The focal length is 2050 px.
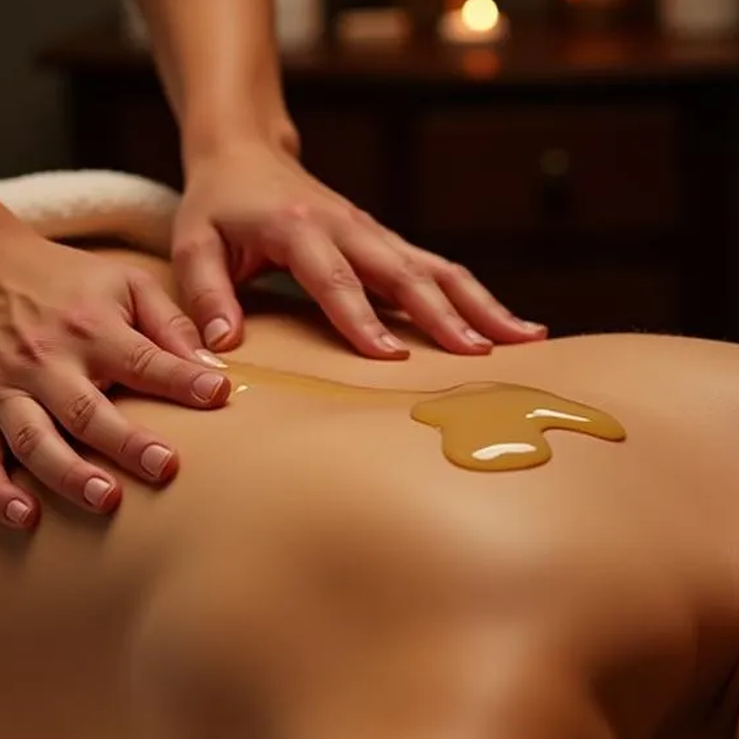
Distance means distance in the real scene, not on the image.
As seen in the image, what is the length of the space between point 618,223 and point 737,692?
5.88 ft

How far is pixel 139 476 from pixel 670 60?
5.94ft

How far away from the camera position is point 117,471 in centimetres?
112

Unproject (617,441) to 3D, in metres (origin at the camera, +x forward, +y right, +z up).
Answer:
(1.11, 0.13, -0.04)

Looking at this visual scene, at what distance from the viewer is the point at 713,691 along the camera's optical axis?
3.52 feet

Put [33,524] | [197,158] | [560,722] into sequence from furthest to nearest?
[197,158]
[33,524]
[560,722]

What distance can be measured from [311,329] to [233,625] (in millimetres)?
353

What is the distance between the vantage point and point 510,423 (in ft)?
3.58

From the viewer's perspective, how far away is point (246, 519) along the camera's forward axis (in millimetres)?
1053

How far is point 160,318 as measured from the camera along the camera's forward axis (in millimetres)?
1208

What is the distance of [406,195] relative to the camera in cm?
285

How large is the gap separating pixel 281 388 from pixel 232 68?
39cm

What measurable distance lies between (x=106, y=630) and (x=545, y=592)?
0.24 metres

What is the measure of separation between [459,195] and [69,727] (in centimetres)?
181

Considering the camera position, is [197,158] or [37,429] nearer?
[37,429]

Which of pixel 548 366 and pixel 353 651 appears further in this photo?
pixel 548 366

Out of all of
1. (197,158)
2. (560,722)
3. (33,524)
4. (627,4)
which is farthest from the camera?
(627,4)

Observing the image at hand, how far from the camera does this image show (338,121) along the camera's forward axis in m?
2.84

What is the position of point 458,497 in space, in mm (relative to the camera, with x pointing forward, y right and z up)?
(1025, 44, -64)

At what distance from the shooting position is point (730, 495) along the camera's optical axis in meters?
1.12

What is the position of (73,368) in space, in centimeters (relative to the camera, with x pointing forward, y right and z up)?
(116, -17, 0)

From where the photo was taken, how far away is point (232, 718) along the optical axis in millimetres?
1001
